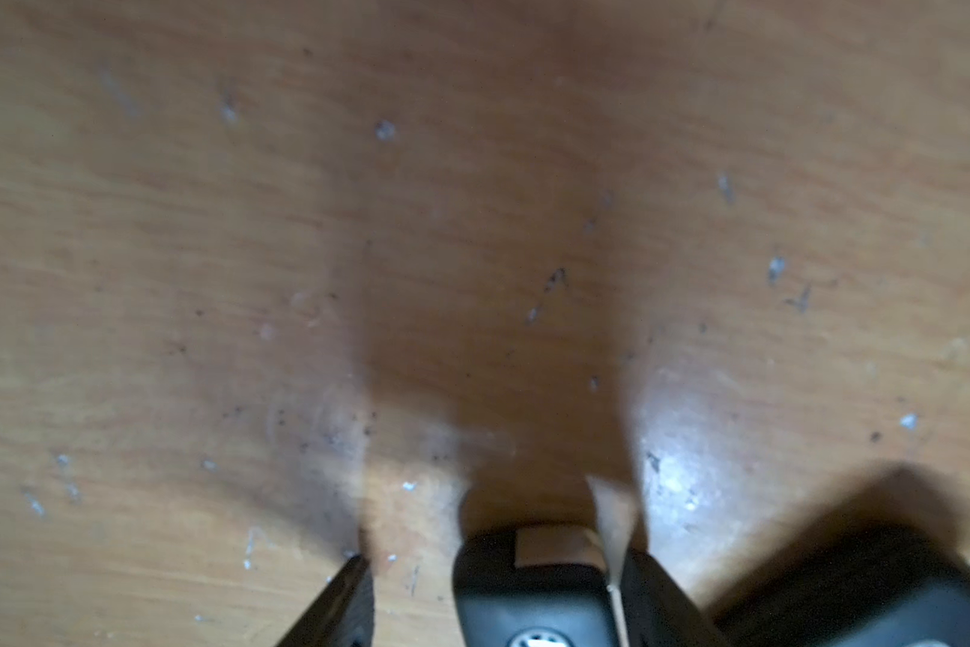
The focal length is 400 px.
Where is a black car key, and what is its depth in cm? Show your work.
Position in the image: (534, 607)
Endpoints: (462, 634), (611, 607)
Span in the image = sqrt((611 - 462)^2 + (634 - 607)^2) = 151 px
True span ≈ 3.0 cm
Depth = focal length * true span / span in the image = 400 * 3.0 / 151 = 7.9 cm
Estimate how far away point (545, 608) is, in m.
0.08
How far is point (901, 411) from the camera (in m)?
0.08
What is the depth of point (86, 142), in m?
0.06
